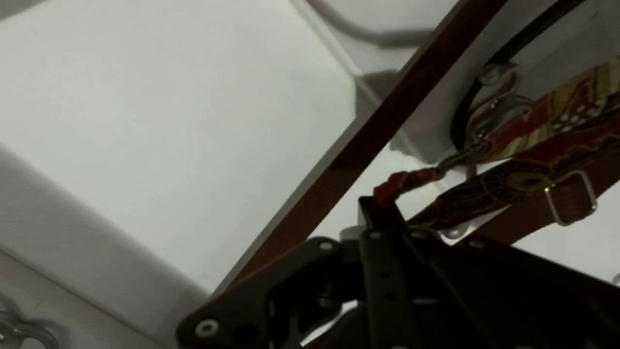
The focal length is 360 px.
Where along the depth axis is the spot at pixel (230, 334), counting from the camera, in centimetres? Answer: 8.4cm.
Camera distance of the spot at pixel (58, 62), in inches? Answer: The camera is 7.1in from the spot at pixel (58, 62).
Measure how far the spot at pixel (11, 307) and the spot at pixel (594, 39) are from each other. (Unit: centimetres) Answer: 38.3cm or so.
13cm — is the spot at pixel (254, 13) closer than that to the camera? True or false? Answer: False.
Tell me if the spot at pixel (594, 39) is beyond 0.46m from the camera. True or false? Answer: False.
